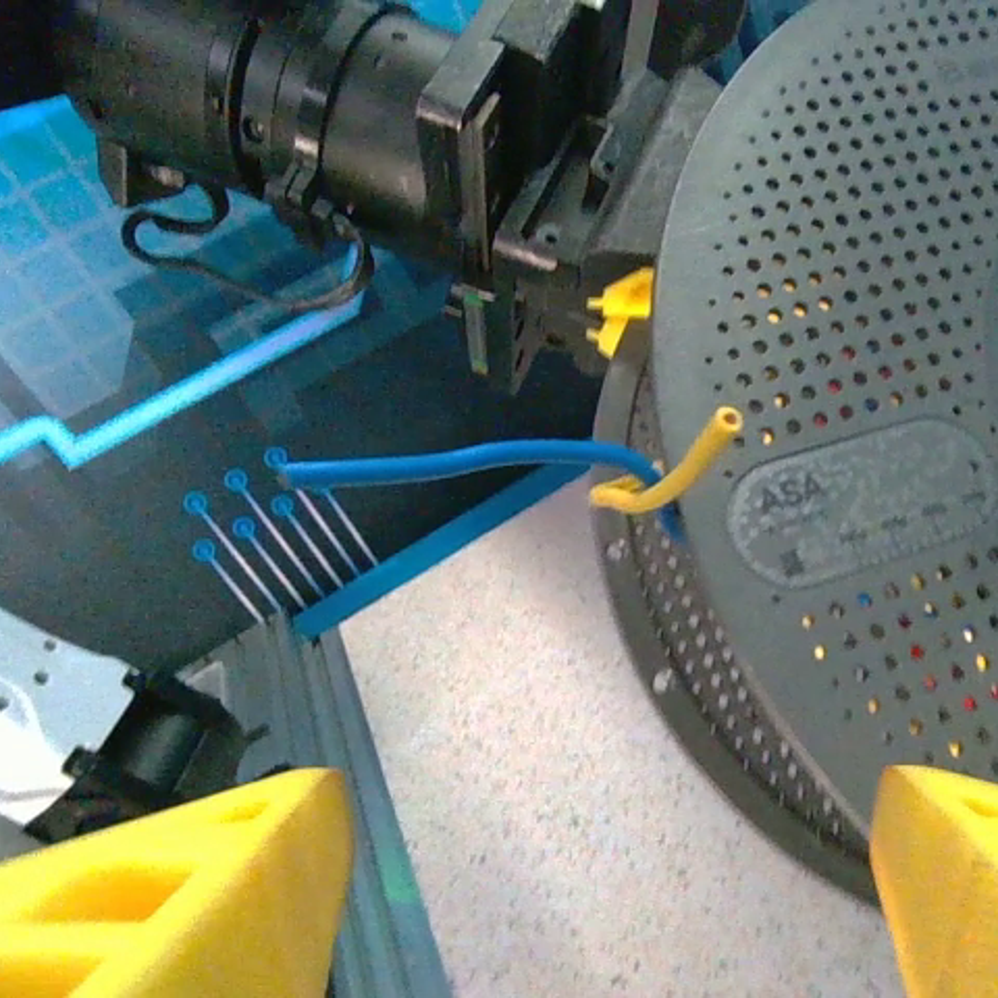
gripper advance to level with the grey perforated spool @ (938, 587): 35 millimeters.
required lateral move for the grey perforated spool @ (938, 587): Right.
